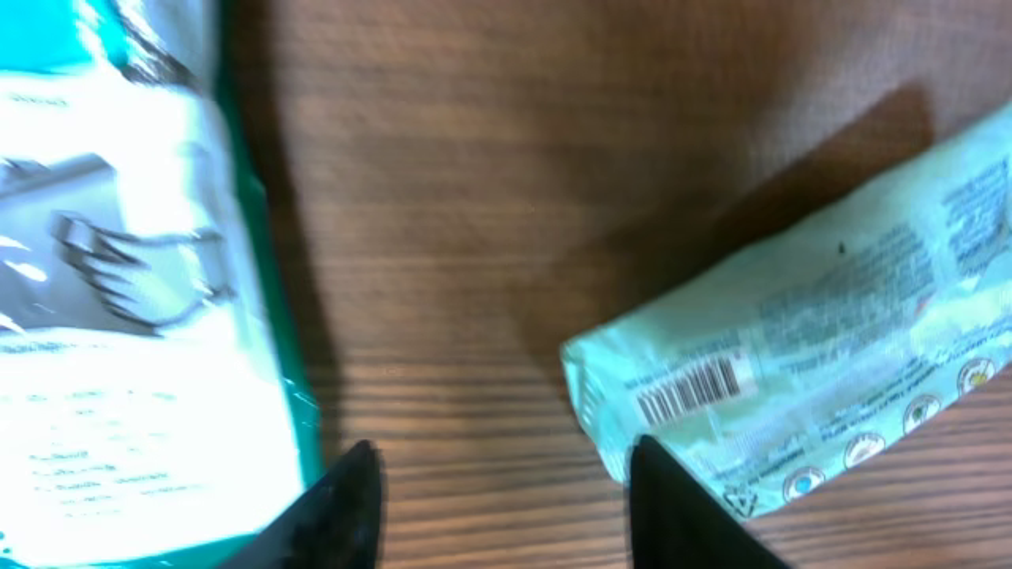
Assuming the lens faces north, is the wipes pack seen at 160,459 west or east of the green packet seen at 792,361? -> west
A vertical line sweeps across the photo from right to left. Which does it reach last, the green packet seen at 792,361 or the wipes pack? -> the wipes pack
